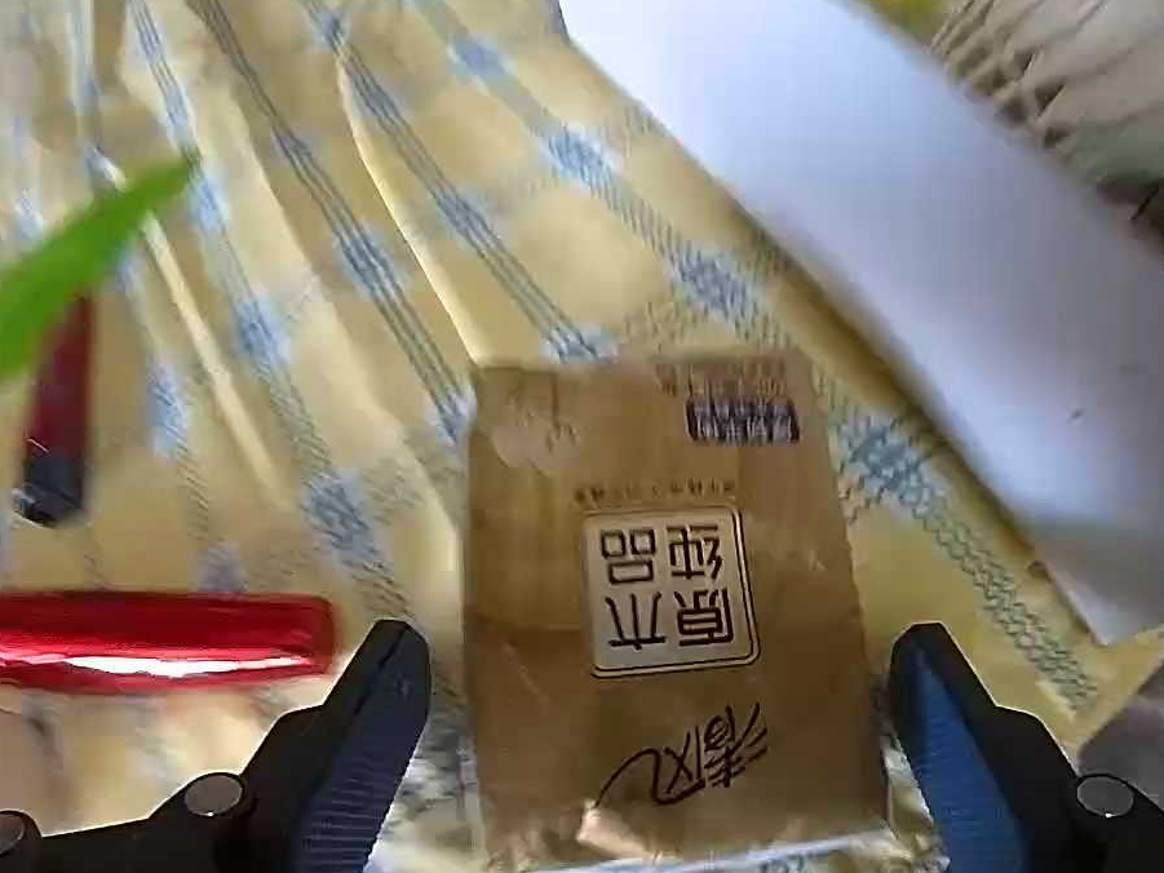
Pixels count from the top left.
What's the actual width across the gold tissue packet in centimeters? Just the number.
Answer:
6.0
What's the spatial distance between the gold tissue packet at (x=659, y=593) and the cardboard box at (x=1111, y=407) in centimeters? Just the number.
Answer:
6.9
